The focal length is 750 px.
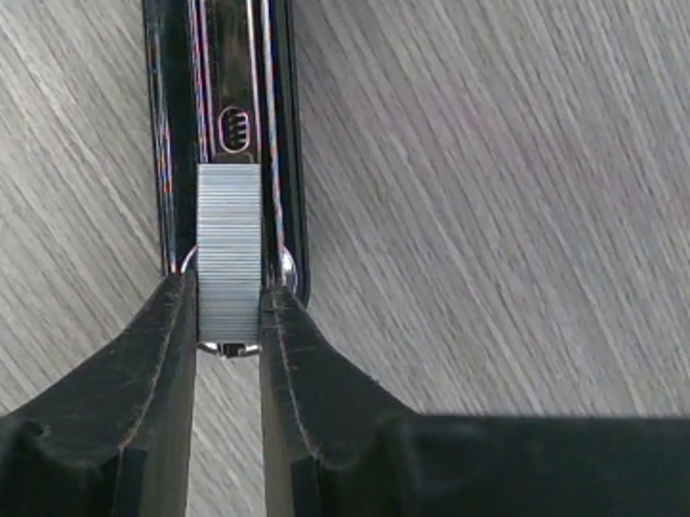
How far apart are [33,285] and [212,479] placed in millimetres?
73

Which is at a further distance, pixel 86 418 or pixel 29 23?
pixel 29 23

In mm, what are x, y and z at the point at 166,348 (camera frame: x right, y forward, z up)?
(-25, 103, -13)

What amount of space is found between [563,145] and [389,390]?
79mm

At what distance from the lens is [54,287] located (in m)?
0.178

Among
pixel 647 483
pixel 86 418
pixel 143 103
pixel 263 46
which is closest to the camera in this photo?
pixel 647 483

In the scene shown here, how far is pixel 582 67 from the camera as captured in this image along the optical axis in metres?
0.194

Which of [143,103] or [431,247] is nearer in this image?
[143,103]

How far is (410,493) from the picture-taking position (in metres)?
0.035

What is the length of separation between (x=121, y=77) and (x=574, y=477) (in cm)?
15.5

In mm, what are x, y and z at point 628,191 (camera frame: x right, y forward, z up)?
(74, 208, 18)

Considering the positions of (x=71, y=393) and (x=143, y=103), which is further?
(x=143, y=103)

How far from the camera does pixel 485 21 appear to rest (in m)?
0.184

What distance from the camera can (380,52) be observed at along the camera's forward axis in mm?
180

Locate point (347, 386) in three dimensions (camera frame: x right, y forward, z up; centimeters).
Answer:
(0.0, 9.2, -1.5)

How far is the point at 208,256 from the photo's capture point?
0.450ft

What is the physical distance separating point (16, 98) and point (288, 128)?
0.214ft

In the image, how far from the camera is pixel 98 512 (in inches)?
1.90

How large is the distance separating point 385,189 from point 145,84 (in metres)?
0.065

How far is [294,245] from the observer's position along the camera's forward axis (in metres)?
0.161

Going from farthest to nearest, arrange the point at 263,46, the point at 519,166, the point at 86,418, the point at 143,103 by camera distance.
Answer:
1. the point at 519,166
2. the point at 143,103
3. the point at 263,46
4. the point at 86,418

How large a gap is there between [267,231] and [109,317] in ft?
0.195

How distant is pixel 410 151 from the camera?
0.623 ft
